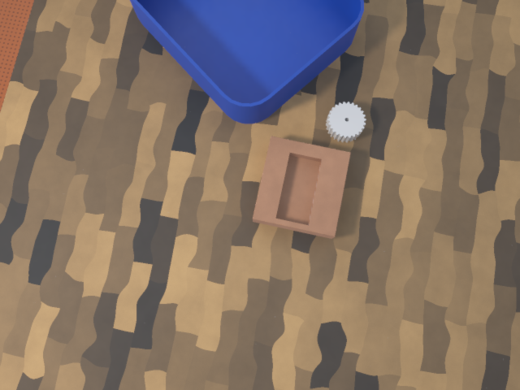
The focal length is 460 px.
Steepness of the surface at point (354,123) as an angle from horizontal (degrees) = 0°
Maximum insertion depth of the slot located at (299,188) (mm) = 15 millimeters
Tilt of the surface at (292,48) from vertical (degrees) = 90°
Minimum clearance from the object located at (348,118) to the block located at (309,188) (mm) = 21 millimeters
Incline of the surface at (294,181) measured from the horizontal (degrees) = 0°
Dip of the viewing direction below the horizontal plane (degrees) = 79°
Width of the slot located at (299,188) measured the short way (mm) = 44 millimeters
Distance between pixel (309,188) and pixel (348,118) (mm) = 114 millimeters
